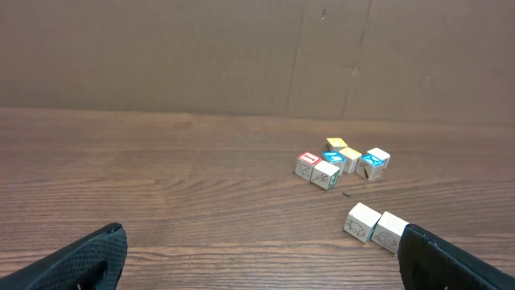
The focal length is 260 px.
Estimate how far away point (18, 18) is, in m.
0.490
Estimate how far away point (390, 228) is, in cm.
30.0
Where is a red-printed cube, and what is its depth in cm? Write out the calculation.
Location: (306, 163)
Opposite edges: (299, 176), (312, 154)
Size in the image = √((312 - 299)² + (176 - 154)²) = 26 px
Actual size ≈ 4.2 cm
Distance = focal length × actual size / size in the image = 260 × 4.2 / 26 = 42.0 cm
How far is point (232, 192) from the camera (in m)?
0.376
